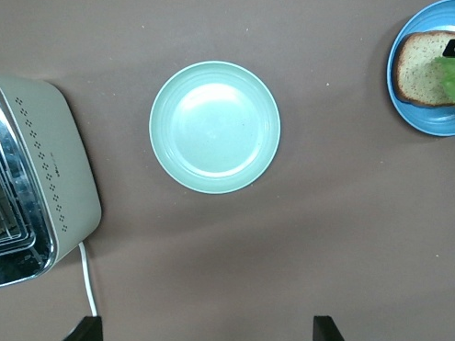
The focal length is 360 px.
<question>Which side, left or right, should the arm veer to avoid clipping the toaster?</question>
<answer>right</answer>
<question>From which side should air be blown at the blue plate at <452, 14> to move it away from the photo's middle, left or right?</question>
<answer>left</answer>
